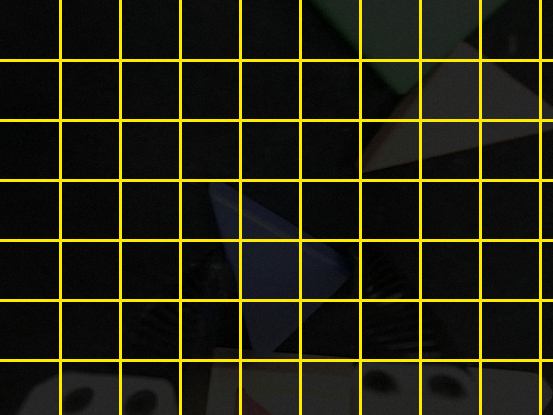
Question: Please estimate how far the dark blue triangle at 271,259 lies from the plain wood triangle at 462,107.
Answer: ~6.8 cm

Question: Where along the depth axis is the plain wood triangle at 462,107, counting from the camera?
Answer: ~9.8 cm

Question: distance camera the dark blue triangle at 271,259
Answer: ~12.4 cm

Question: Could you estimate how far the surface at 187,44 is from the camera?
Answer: ~9.9 cm

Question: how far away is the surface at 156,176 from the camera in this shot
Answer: ~11.6 cm

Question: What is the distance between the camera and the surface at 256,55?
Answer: ~10.0 cm

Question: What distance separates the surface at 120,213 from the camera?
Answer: ~12.3 cm

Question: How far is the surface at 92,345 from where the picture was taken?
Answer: ~15.1 cm

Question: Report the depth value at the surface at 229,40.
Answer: ~9.8 cm

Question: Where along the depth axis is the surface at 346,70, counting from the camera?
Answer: ~10.2 cm

